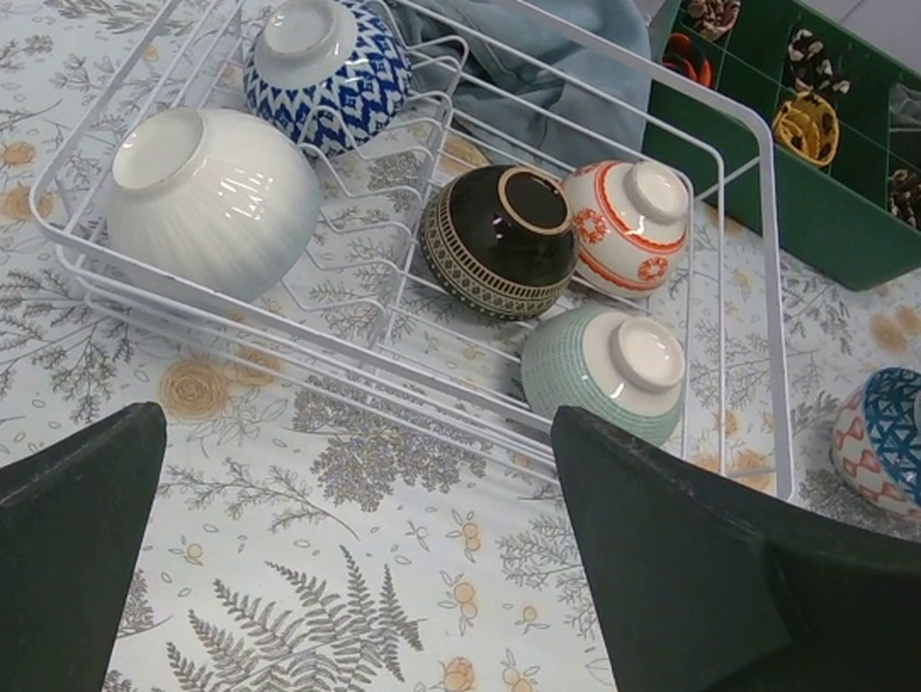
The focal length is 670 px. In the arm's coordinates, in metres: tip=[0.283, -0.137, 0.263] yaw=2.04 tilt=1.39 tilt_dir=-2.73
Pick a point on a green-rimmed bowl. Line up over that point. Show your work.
Green-rimmed bowl: pixel (605, 361)
Where the gripper would land: (221, 586)
Gap right in the picture ≈ 0.203 m
Gap up in the picture ≈ 0.127 m
Picture right, in the arm's axes = (cos(yaw), sin(yaw)) = (cos(2.04), sin(2.04)) = (-0.452, 0.892)
Picture up, in the arm's axes = (-sin(yaw), cos(yaw)) = (-0.892, -0.452)
Move = gap right × picture right + gap up × picture up = 0.203 × (-0.452, 0.892) + 0.127 × (-0.892, -0.452) = (-0.205, 0.124) m
Target = tip + move = (0.283, -0.137) + (-0.205, 0.124) = (0.078, -0.013) m
Distance to move = √((-0.205)² + 0.124²) = 0.240 m
Lined up before the move (within 0.02 m)? 0.240 ≥ 0.02, so no
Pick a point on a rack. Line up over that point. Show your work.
Rack: pixel (361, 327)
Where the gripper would land: (221, 586)
Gap right in the picture ≈ 0.072 m
Gap up in the picture ≈ 0.167 m
Picture right, in the arm's axes = (cos(yaw), sin(yaw)) = (cos(2.04), sin(2.04)) = (-0.452, 0.892)
Picture up, in the arm's axes = (-sin(yaw), cos(yaw)) = (-0.892, -0.452)
Move = gap right × picture right + gap up × picture up = 0.072 × (-0.452, 0.892) + 0.167 × (-0.892, -0.452) = (-0.182, -0.011) m
Target = tip + move = (0.283, -0.137) + (-0.182, -0.011) = (0.101, -0.148) m
Distance to move = √((-0.182)² + (-0.011)²) = 0.182 m
Lined up before the move (within 0.02 m)? 0.182 ≥ 0.02, so no
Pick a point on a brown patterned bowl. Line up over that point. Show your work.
Brown patterned bowl: pixel (497, 232)
Where the gripper would land: (221, 586)
Gap right in the picture ≈ 0.136 m
Gap up in the picture ≈ 0.204 m
Picture right, in the arm's axes = (cos(yaw), sin(yaw)) = (cos(2.04), sin(2.04)) = (-0.452, 0.892)
Picture up, in the arm's axes = (-sin(yaw), cos(yaw)) = (-0.892, -0.452)
Move = gap right × picture right + gap up × picture up = 0.136 × (-0.452, 0.892) + 0.204 × (-0.892, -0.452) = (-0.243, 0.029) m
Target = tip + move = (0.283, -0.137) + (-0.243, 0.029) = (0.040, -0.108) m
Distance to move = √((-0.243)² + 0.029²) = 0.245 m
Lined up before the move (within 0.02 m)? 0.245 ≥ 0.02, so no
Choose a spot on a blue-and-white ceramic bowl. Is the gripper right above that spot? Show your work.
Blue-and-white ceramic bowl: pixel (327, 53)
Where the gripper would land: (221, 586)
Gap right in the picture ≈ 0.016 m
Gap up in the picture ≈ 0.288 m
Picture right, in the arm's axes = (cos(yaw), sin(yaw)) = (cos(2.04), sin(2.04)) = (-0.452, 0.892)
Picture up, in the arm's axes = (-sin(yaw), cos(yaw)) = (-0.892, -0.452)
Move = gap right × picture right + gap up × picture up = 0.016 × (-0.452, 0.892) + 0.288 × (-0.892, -0.452) = (-0.264, -0.116) m
Target = tip + move = (0.283, -0.137) + (-0.264, -0.116) = (0.019, -0.253) m
Distance to move = √((-0.264)² + (-0.116)²) = 0.288 m
Lined up (within 0.02 m)? 0.288 ≥ 0.02, so no
